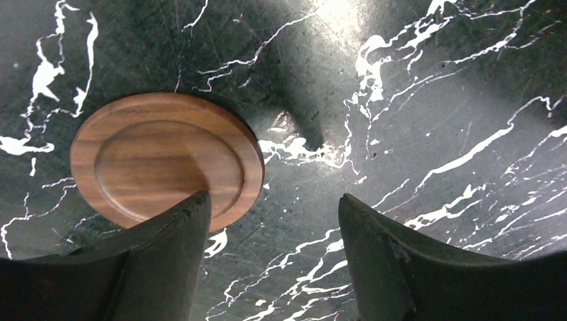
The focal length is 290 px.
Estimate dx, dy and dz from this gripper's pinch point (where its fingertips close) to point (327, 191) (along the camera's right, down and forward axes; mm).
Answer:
(32, -1, 25)

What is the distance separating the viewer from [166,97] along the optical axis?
117mm

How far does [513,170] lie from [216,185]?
19.2 cm

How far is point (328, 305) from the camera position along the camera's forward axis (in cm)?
27.7

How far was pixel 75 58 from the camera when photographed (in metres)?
0.107

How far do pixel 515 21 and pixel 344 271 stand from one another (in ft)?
0.645

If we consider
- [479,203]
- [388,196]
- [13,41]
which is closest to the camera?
[13,41]

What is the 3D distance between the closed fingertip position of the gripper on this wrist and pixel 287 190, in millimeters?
21

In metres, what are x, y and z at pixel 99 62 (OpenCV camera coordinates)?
(-0.068, -0.039, 0.110)

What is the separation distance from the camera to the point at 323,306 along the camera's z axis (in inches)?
10.84

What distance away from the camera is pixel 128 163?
0.134 m

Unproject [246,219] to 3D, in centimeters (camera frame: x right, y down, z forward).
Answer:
(-2.0, 3.5, 17.9)

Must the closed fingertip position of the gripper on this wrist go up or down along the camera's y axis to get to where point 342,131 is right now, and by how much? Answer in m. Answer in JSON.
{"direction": "up", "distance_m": 0.034}

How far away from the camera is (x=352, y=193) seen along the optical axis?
17.8 cm

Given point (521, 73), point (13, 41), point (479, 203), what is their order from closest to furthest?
1. point (13, 41)
2. point (521, 73)
3. point (479, 203)

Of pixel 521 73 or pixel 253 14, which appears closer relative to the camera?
pixel 253 14

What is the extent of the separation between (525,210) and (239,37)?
0.251 meters

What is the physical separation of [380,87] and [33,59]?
0.142 metres

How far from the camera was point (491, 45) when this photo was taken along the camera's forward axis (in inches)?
5.10

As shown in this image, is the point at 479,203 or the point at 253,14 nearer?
the point at 253,14

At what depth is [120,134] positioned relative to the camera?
123 millimetres

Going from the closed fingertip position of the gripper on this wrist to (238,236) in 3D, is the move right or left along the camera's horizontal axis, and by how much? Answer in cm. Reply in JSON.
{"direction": "left", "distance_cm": 2.4}

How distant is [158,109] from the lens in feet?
0.388

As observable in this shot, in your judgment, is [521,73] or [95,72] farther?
[521,73]

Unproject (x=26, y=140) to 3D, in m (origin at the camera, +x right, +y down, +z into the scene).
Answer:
(-0.110, -0.010, 0.125)

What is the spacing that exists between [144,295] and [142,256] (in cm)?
1.1
